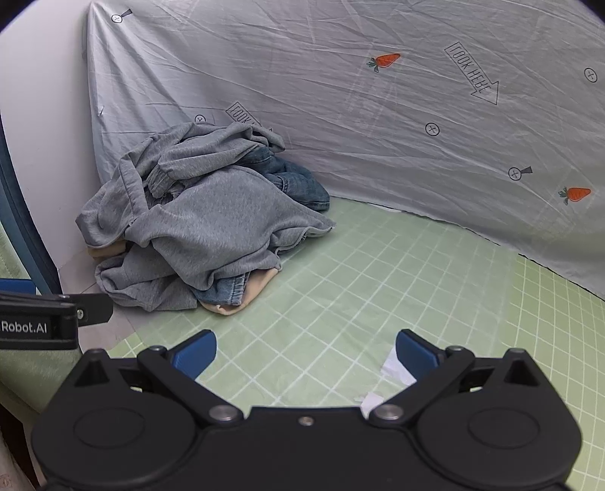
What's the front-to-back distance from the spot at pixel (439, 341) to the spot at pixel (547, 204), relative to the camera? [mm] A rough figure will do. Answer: 66mm
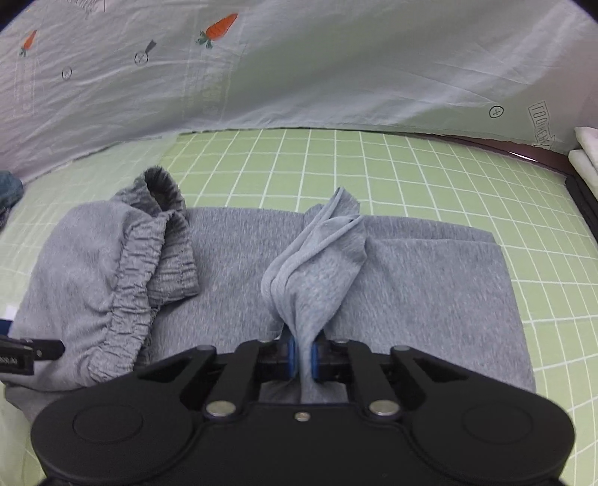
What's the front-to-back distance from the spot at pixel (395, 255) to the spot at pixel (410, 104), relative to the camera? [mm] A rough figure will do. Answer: 130mm
